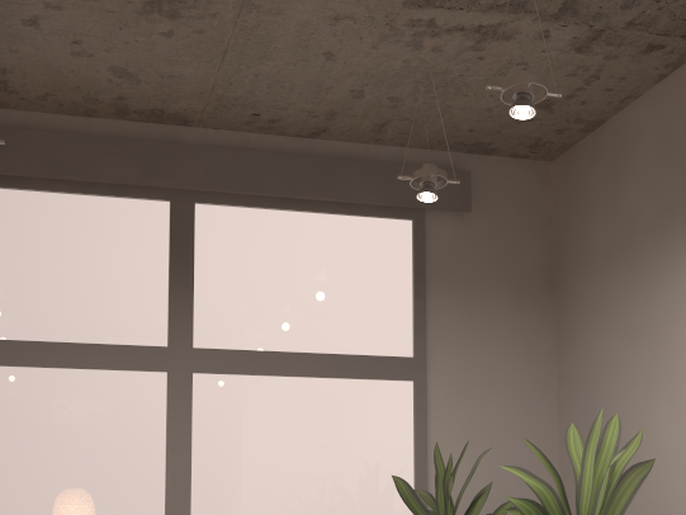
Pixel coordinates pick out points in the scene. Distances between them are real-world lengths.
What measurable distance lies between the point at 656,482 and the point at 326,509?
1.30 m

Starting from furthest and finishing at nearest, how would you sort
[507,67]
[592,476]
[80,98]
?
1. [80,98]
2. [507,67]
3. [592,476]

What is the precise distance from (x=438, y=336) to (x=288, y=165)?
940 millimetres

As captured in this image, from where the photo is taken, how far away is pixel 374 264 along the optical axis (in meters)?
4.72

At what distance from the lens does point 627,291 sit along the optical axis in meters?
4.29

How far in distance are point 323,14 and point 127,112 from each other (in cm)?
115

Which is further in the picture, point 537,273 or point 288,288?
point 537,273

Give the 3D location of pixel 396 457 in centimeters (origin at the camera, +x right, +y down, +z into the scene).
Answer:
(22, 82, 454)

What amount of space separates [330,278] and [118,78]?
1.15 meters

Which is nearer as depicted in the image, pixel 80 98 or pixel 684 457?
pixel 684 457

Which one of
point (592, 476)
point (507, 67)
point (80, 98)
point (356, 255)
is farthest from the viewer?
point (356, 255)

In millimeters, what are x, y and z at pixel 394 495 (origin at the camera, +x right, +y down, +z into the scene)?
(212, 971, 4505)

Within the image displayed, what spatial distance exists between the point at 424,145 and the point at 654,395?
1504mm

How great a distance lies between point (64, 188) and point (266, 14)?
4.06 feet

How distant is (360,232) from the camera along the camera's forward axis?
4736mm

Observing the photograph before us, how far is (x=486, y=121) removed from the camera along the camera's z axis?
4.58m

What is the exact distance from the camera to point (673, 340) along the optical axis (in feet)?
12.9

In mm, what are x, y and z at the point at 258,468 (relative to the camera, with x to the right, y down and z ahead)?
(-339, 836, 4388)

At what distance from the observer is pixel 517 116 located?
10.6 feet

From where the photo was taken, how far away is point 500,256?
4.88 meters

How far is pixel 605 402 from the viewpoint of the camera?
437 centimetres

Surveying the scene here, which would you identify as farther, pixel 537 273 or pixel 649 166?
pixel 537 273

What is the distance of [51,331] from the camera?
432 cm
